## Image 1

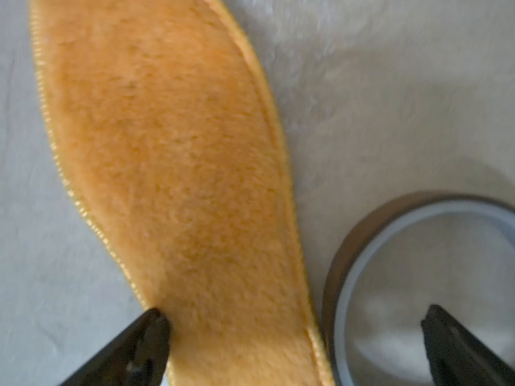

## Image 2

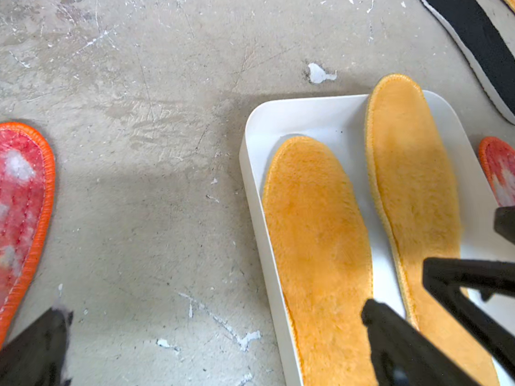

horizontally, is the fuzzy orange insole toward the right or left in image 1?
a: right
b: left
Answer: b
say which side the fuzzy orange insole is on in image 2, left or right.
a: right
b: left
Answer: a
